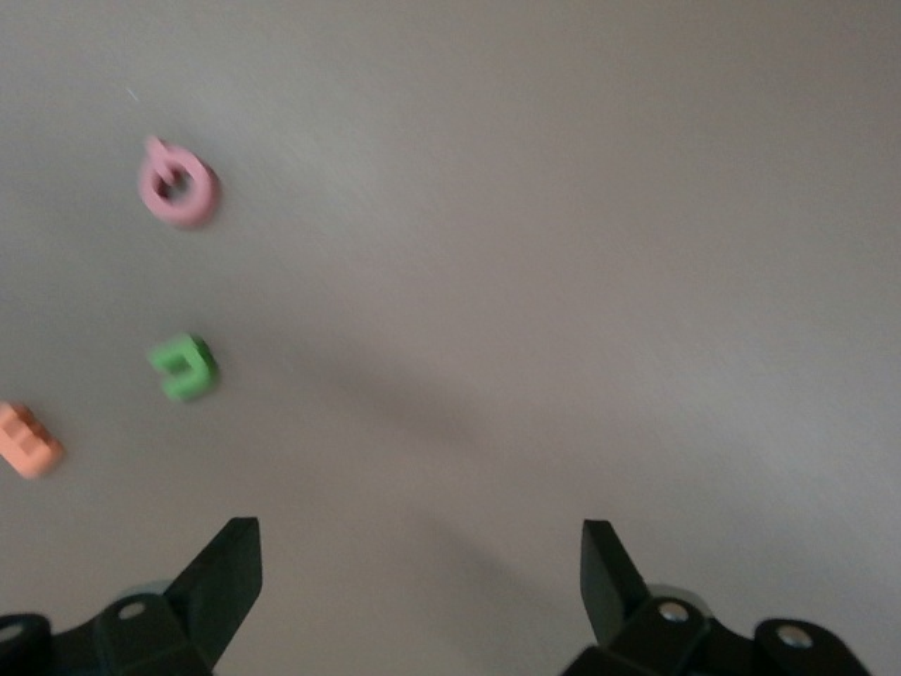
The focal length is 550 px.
From the hand camera's perspective, the pink letter at column 178, row 186 is offset from the gripper centerline by 13 cm up.
To center the orange letter at column 27, row 440 on the tool axis, the gripper moves 19 cm left and 1 cm up.
In the photo, the pink letter at column 178, row 186 is found to the left of the gripper.
